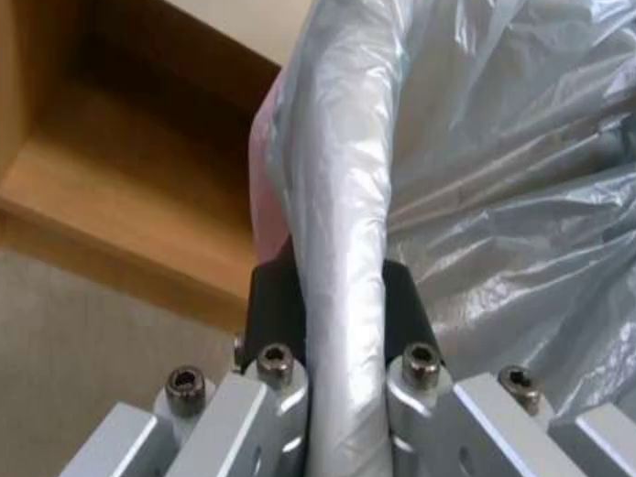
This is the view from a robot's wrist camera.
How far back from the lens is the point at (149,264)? about 457 mm
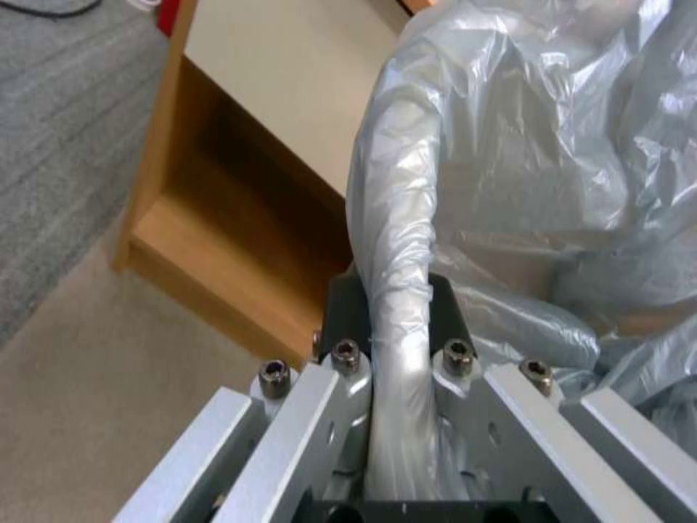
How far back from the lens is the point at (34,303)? about 404 mm
